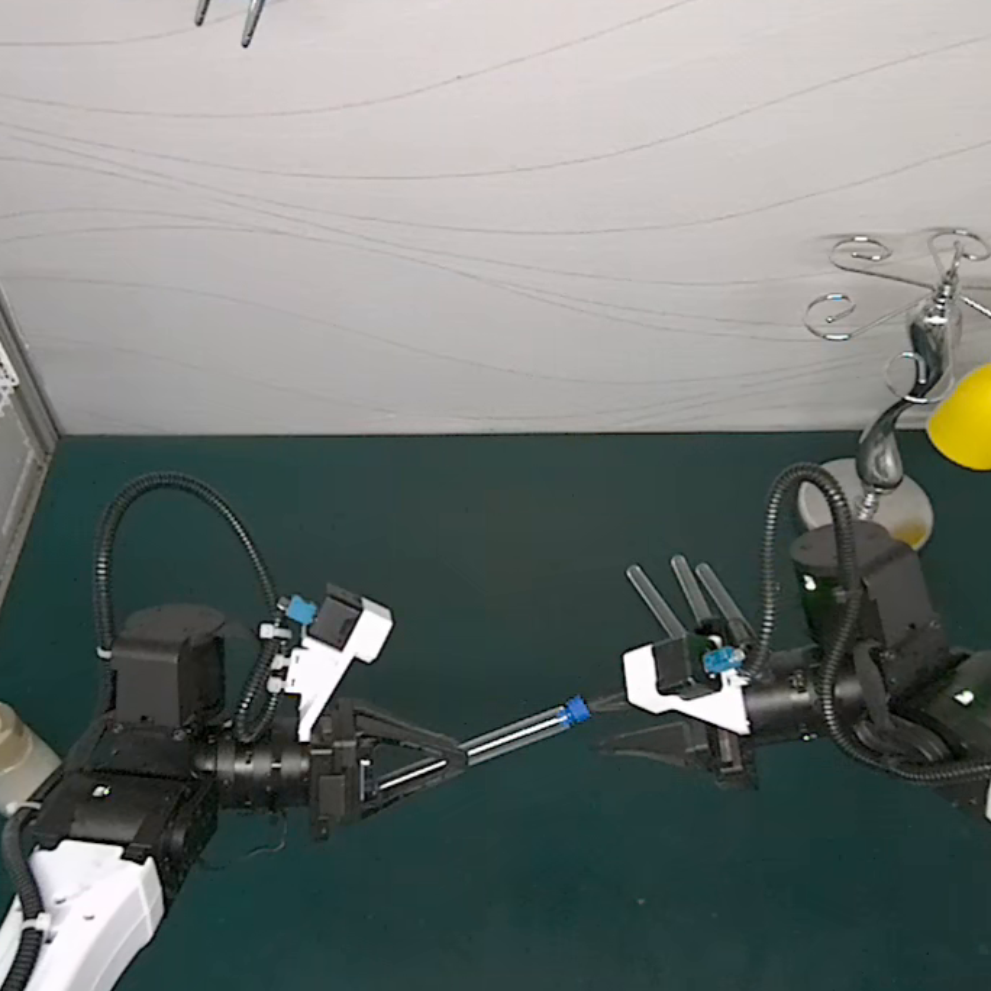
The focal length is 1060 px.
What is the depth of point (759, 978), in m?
0.851
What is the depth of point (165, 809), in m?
0.572
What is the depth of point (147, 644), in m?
0.608
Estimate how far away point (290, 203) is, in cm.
103.4
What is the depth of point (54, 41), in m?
0.913
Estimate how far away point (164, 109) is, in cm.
95.8
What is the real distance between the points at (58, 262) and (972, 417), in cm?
92.2
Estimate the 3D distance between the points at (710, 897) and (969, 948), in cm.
21.0
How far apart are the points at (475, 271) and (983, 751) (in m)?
0.733
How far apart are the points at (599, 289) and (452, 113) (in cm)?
25.1
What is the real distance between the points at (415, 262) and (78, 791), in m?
0.683
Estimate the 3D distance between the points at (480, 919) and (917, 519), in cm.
63.6
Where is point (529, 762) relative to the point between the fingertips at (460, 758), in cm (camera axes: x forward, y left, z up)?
0.4, -4.6, -0.4
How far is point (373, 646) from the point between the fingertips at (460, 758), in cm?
10.0
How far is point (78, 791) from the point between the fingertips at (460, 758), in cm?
23.3
